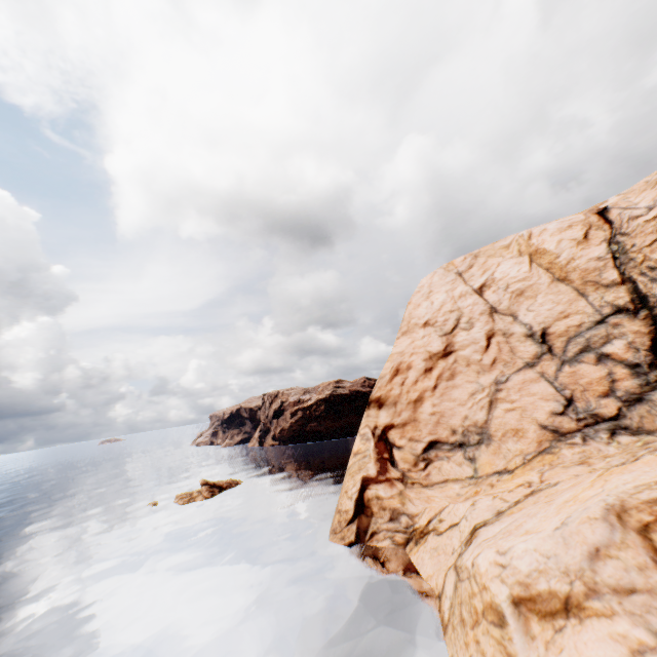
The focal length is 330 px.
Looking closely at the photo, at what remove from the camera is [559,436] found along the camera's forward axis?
85.0 feet

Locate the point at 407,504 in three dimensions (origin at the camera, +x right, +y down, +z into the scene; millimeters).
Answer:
(6694, 15006, 28000)

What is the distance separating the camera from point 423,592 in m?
19.5

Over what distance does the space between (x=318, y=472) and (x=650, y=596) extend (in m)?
47.7

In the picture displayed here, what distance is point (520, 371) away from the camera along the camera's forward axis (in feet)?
102

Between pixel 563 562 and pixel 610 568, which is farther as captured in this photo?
pixel 563 562

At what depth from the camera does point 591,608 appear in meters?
9.98

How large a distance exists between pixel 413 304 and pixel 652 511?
34576mm

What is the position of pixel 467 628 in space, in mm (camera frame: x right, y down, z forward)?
(5855, 12640, 13828)

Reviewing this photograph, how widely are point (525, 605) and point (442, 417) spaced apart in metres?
23.7

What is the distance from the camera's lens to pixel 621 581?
402 inches

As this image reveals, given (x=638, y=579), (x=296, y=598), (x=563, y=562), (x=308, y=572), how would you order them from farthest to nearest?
(x=308, y=572) > (x=296, y=598) > (x=563, y=562) > (x=638, y=579)

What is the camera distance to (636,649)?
890 centimetres

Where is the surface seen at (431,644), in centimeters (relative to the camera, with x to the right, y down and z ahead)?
(491, 1503, 1564)

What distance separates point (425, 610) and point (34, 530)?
5417 centimetres

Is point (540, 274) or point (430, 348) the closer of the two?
point (540, 274)

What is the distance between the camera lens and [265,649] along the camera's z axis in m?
16.9

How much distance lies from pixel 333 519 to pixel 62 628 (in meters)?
20.2

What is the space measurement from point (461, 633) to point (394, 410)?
2417 cm

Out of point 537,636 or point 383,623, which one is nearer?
point 537,636

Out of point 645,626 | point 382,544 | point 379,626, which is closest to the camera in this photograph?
point 645,626

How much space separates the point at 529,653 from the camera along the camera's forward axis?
10539 mm

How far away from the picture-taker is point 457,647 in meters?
14.3
